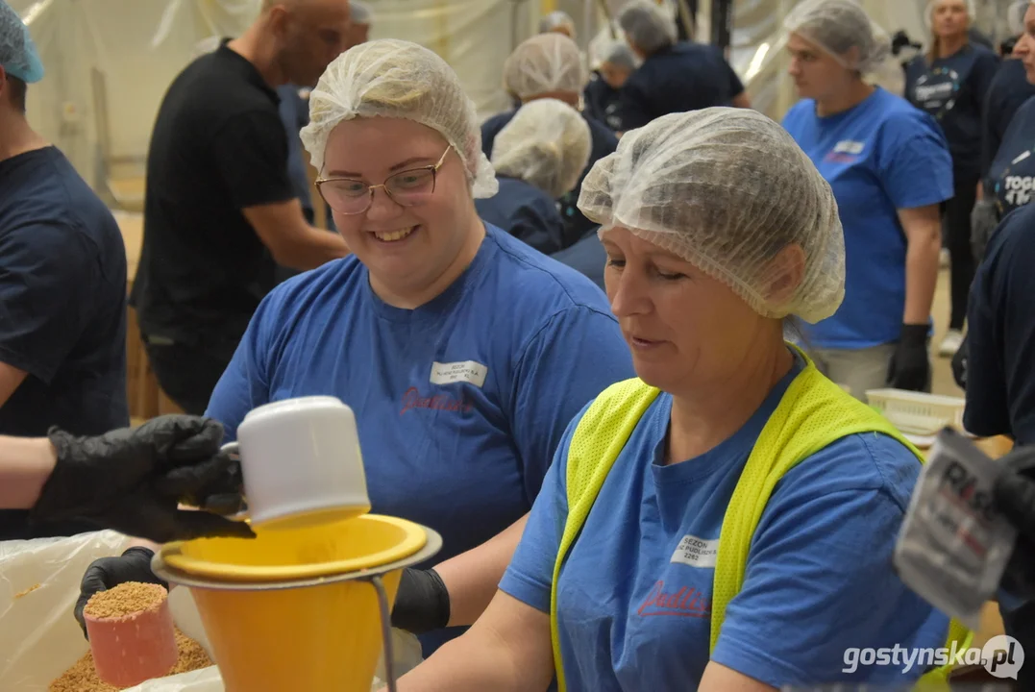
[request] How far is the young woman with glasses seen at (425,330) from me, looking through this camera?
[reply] Somewhere near 198.4 centimeters.
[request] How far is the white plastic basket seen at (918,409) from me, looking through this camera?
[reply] Somewhere near 294.9 centimeters.
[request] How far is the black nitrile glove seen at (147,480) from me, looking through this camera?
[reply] Somewhere near 146.2 centimeters.
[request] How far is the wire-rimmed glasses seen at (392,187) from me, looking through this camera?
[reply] Somewhere near 196.7 centimeters.
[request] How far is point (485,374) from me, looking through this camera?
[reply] Somewhere near 192.5 centimeters.
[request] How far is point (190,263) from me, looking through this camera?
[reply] Somewhere near 289.6 centimeters.
